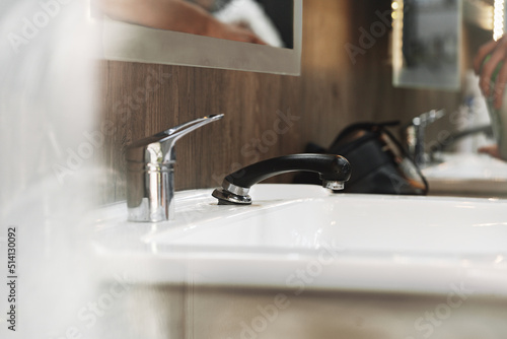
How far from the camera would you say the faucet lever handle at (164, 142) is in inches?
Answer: It's about 41.4 inches away.
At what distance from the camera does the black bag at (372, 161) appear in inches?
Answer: Looks like 74.4 inches.
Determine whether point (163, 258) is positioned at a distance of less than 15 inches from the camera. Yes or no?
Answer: No
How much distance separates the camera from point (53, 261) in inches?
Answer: Roughly 33.4 inches from the viewpoint.
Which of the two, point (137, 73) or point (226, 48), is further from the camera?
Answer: That's point (226, 48).
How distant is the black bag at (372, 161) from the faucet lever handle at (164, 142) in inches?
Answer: Around 35.8 inches, point to point.
